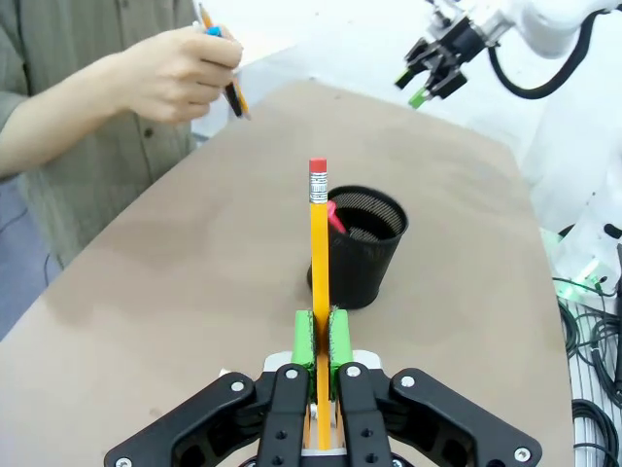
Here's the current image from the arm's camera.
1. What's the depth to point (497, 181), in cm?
The camera is 61.6 cm from point (497, 181).
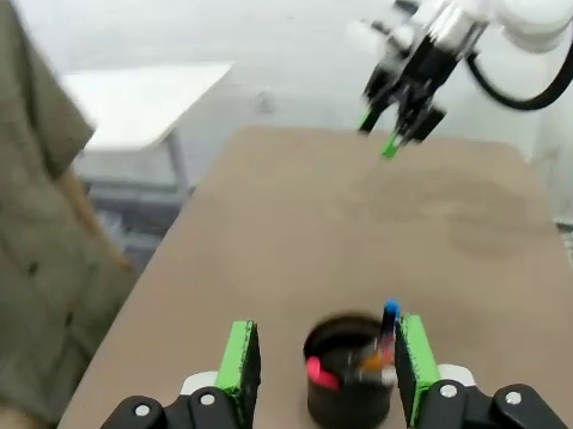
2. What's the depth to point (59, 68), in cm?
The camera is 197.4 cm from point (59, 68).
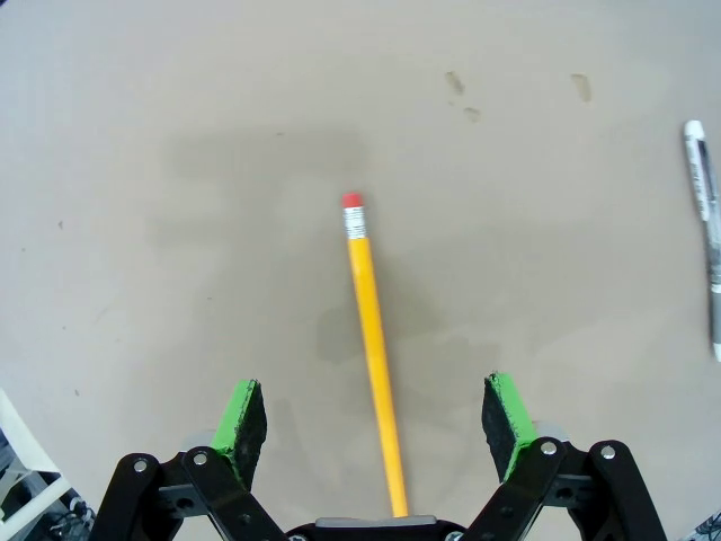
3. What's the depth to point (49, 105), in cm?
The camera is 14.3 cm from point (49, 105).
